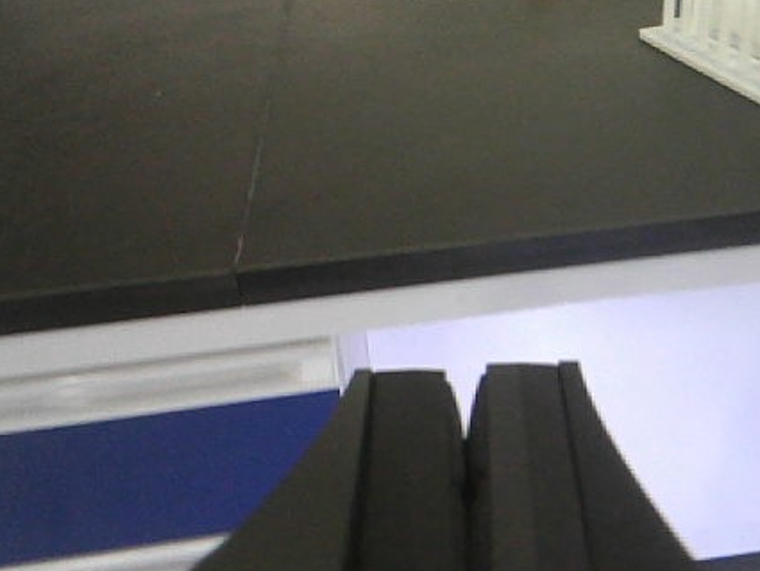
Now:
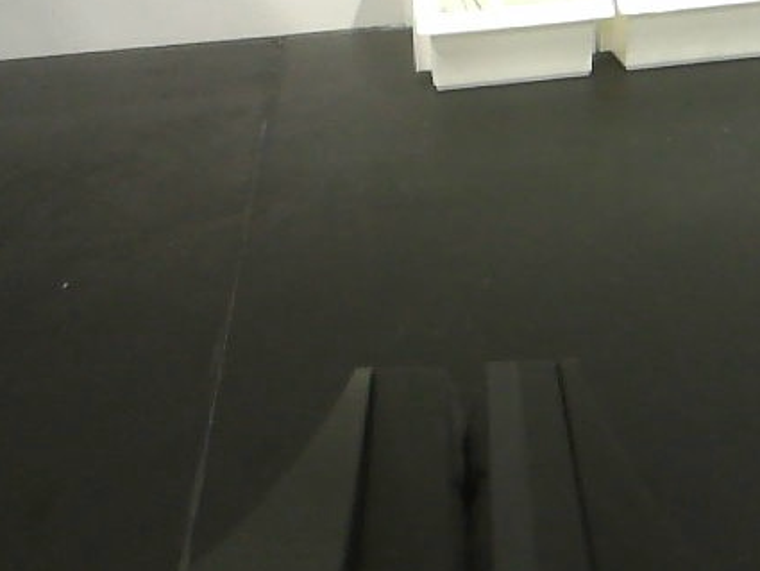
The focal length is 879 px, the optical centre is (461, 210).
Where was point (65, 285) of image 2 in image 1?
[160, 95]
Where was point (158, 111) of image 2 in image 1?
[206, 11]
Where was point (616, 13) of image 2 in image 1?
out of view
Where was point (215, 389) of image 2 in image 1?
[264, 133]
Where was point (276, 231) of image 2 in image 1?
[297, 69]
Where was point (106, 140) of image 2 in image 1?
[171, 27]
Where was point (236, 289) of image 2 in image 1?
[273, 94]
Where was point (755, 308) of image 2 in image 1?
[598, 94]
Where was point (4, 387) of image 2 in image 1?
[134, 135]
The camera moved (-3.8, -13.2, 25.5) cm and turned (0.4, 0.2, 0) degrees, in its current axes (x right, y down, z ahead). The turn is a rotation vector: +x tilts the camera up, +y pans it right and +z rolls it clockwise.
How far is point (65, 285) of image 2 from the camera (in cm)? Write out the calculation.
Match in image 1: (160, 95)
Lens distortion: small
With the camera's turn undone = (160, 95) rotated by (-0.4, -0.2, 0) degrees = (157, 101)
Disparity in y = 101 - 285 = -184 px
Pixels from centre = 101 - 210 = -109 px
Depth = (focal length * move down - pixels from centre * move ahead) / disparity = (879 * (-13.2) - (-109) * 25.5) / (-184) = (-11602.8 - (-2779.5)) / (-184) = -8823.3 / (-184) = 48.0 cm
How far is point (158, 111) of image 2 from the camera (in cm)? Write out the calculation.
Match in image 1: (206, 11)
Lens distortion: small
With the camera's turn undone = (206, 11) rotated by (-0.4, -0.2, 0) degrees = (203, 17)
Disparity in y = 17 - 111 = -94 px
Pixels from centre = 17 - 210 = -193 px
Depth = (focal length * move down - pixels from centre * move ahead) / disparity = (879 * (-13.2) - (-193) * 25.5) / (-94) = (-11602.8 - (-4921.5)) / (-94) = -6681.3 / (-94) = 71.1 cm
